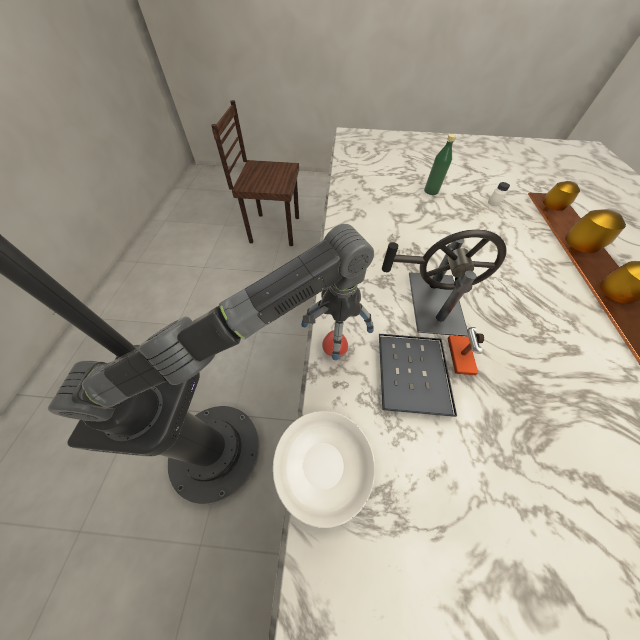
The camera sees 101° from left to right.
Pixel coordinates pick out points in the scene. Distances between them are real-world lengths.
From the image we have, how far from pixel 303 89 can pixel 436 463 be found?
3305mm

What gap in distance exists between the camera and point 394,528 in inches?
21.45

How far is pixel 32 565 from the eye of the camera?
1188 mm

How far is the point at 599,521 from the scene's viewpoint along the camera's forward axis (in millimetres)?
557

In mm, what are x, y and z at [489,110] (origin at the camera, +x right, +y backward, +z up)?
(1686, -2587, 2084)

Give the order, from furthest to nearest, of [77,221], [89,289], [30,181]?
[89,289]
[77,221]
[30,181]

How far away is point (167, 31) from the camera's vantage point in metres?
2.33

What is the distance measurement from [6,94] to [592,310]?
300.3 centimetres

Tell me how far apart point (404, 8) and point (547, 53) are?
130.1 cm

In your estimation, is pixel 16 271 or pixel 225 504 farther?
pixel 225 504

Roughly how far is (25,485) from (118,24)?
3360 mm

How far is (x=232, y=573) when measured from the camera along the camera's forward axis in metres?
1.18

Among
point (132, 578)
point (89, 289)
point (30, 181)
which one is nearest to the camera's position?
point (132, 578)

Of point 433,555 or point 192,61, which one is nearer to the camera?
point 433,555

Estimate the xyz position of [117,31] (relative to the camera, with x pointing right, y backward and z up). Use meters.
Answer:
(-1.647, -2.115, 2.346)

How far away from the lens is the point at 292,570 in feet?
1.66

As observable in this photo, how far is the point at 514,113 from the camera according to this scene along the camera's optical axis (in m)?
2.59

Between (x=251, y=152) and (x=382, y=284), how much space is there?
304.7cm

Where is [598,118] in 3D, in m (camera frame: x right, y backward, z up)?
(2.438, -2.277, 1.764)

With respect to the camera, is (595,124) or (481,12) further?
(595,124)

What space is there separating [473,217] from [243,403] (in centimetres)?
158.2

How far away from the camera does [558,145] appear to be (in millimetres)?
1592

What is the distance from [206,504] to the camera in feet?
4.35
